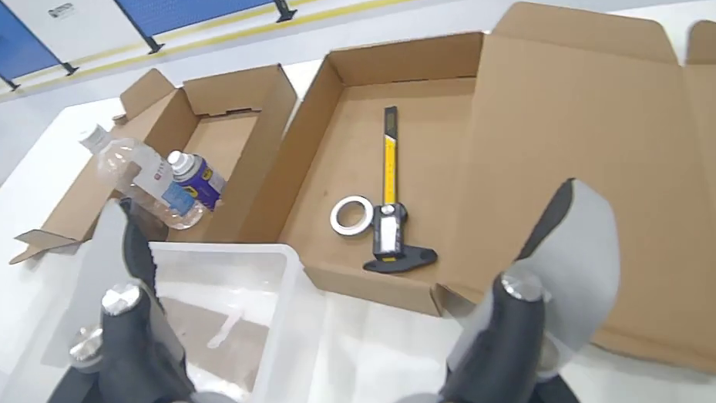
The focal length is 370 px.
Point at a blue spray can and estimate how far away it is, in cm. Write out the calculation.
Position in the image: (191, 169)
Edge pixels: (170, 153), (220, 197)
Size in pixels = sqrt((220 - 170)^2 + (197 - 153)^2) = 67 px
True size ≈ 8.0 cm
Depth = focal length * true size / size in pixels = 370 * 8.0 / 67 = 44.2 cm
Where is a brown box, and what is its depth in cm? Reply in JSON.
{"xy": [596, 99], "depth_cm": 35.5}
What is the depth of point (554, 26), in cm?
40.7
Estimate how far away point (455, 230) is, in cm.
29.9
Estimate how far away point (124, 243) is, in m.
0.098
